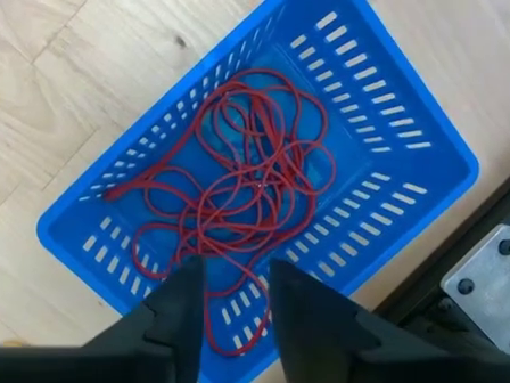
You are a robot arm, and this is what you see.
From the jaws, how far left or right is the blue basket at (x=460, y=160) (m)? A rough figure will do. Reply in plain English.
The side-to-side move that centers the gripper on the blue basket at (x=460, y=160) is 0.10 metres right.
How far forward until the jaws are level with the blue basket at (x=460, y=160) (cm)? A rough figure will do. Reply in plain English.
Only counting the approach direction, the blue basket at (x=460, y=160) is forward of the fingertip plane by 6 centimetres.
